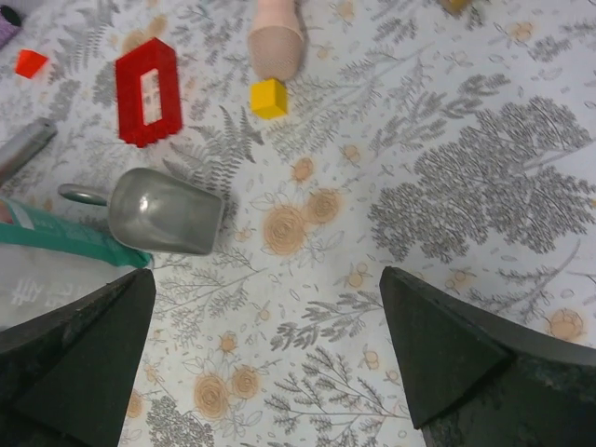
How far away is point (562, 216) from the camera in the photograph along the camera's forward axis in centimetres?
27.4

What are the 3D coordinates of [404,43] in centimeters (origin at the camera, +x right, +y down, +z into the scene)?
(8.6, -14.7, 33.5)

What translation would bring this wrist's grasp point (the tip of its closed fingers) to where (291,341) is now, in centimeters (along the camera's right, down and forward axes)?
(0.5, 8.1, 19.6)

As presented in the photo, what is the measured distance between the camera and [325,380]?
328 millimetres

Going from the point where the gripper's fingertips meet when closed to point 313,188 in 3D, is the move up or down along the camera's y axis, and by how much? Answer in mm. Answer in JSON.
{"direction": "up", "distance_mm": 50}

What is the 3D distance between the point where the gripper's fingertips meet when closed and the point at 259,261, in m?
0.220

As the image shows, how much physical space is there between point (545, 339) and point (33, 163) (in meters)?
0.632

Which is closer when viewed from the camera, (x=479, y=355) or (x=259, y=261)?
(x=479, y=355)

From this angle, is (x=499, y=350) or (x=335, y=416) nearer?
(x=499, y=350)

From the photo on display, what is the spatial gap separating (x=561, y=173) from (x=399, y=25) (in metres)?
0.169

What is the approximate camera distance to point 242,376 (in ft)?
1.182

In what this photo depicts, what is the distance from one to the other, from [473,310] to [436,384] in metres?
0.021

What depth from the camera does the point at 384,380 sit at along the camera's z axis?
0.309 metres

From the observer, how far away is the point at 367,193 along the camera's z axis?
332 mm

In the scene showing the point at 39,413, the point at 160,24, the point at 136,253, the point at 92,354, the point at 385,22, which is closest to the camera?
the point at 39,413

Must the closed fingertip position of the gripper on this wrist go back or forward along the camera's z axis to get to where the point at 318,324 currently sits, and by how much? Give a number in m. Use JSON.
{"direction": "forward", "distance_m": 0.187}

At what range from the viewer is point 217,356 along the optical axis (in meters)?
0.375

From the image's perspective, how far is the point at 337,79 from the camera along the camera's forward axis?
1.169 ft

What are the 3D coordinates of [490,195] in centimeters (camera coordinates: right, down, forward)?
(13.5, -2.0, 29.4)

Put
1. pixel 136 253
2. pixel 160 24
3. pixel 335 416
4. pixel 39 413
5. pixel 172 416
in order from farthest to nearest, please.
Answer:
1. pixel 160 24
2. pixel 136 253
3. pixel 172 416
4. pixel 335 416
5. pixel 39 413

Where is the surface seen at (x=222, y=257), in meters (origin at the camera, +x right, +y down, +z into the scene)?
(-0.074, 0.033, 0.385)

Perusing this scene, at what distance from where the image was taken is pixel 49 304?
1.065ft

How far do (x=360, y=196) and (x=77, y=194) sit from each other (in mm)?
307

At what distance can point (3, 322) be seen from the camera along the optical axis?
0.968 ft

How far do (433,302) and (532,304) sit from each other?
20.6 centimetres

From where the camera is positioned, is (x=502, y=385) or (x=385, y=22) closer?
(x=502, y=385)

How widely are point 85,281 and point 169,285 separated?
8.3 cm
